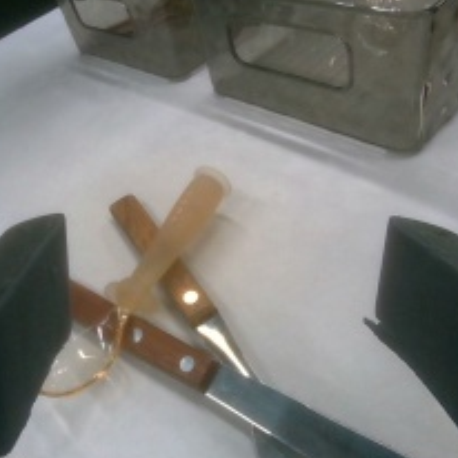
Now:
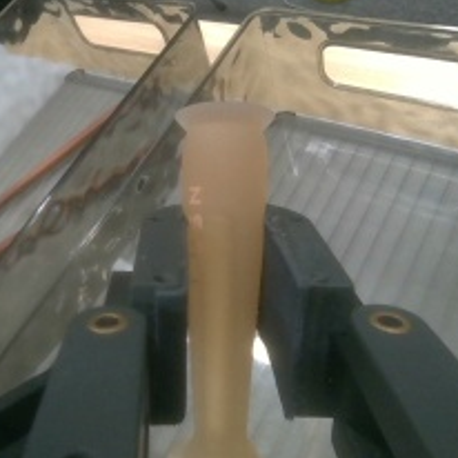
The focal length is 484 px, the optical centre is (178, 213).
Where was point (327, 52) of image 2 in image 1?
out of view
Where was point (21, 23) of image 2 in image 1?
out of view
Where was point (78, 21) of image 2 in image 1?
out of view
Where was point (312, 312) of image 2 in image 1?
on the gripper
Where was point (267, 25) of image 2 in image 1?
out of view
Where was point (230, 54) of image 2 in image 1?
out of view
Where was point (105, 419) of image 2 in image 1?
on the gripper
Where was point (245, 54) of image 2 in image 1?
out of view
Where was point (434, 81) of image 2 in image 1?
out of view
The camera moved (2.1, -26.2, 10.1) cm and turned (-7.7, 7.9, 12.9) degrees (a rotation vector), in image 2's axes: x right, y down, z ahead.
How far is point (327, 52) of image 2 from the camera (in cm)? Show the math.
In image 1: out of view, so can't triangulate
Depth by eye ≈ 25.0 cm
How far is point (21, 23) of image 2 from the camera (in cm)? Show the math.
In image 1: out of view, so can't triangulate
Depth by eye ≈ 35.1 cm
